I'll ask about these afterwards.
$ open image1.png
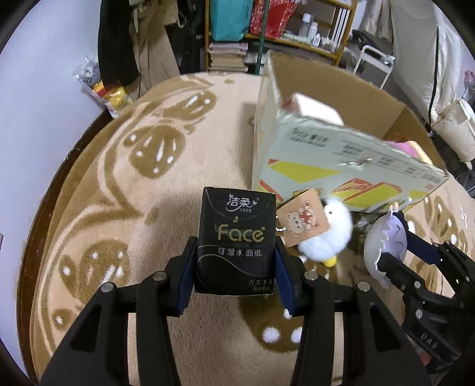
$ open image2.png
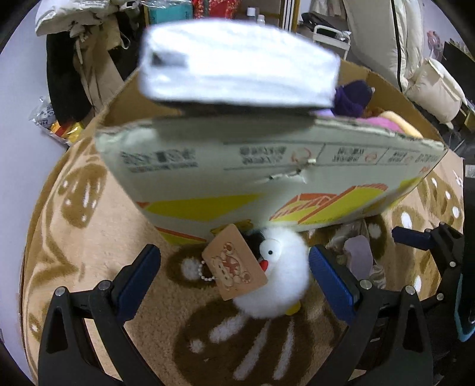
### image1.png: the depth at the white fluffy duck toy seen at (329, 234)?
14.1 cm

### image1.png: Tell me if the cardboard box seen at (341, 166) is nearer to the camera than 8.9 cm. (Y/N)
N

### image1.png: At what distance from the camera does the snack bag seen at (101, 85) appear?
58.5 cm

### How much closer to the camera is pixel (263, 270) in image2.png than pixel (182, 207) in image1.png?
9.6 cm

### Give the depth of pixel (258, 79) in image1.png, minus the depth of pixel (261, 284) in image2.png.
26.1 cm

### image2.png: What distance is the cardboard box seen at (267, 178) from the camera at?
7.3 cm

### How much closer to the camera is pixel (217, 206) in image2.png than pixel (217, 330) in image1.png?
4.3 cm

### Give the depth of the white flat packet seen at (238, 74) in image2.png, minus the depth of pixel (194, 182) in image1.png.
-17.3 cm

